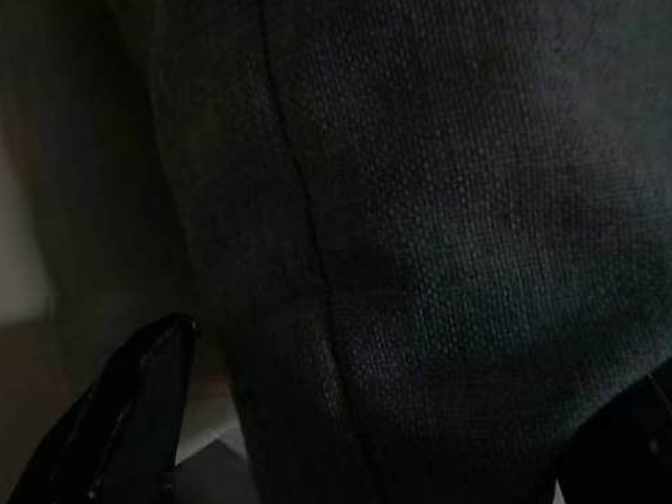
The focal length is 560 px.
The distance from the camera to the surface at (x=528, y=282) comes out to 2.8 inches.
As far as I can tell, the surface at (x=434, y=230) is 2.8 inches from the camera.
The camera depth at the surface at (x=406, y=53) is 2.7 inches.
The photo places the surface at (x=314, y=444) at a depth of 3.2 inches.
